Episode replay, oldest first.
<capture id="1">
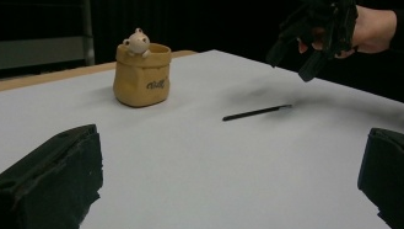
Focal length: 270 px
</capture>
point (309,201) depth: 25 centimetres
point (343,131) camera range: 40 centimetres
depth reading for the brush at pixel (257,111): 42 centimetres
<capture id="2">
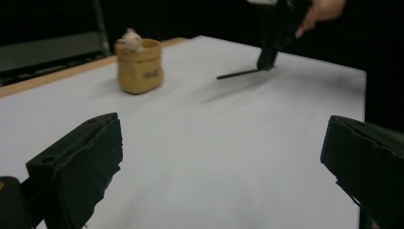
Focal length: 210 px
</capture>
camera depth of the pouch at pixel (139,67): 34 centimetres
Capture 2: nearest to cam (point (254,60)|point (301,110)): point (301,110)
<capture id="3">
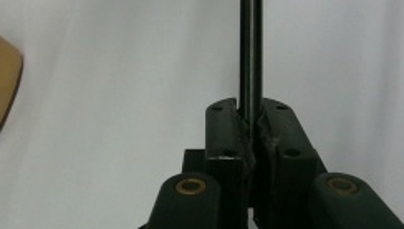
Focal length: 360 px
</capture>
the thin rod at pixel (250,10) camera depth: 10 centimetres
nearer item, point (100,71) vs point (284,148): point (284,148)
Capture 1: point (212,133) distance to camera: 35 centimetres
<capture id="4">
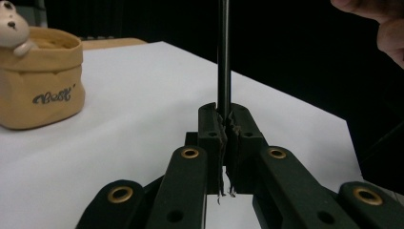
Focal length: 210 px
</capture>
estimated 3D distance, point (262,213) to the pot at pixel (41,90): 21 centimetres
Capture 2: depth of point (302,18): 32 centimetres
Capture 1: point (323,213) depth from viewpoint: 24 centimetres
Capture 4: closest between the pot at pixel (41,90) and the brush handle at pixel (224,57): the brush handle
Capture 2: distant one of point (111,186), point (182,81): point (182,81)
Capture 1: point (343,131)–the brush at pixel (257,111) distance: 13 centimetres
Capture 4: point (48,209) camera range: 14 centimetres
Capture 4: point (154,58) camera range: 46 centimetres
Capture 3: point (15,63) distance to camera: 24 centimetres
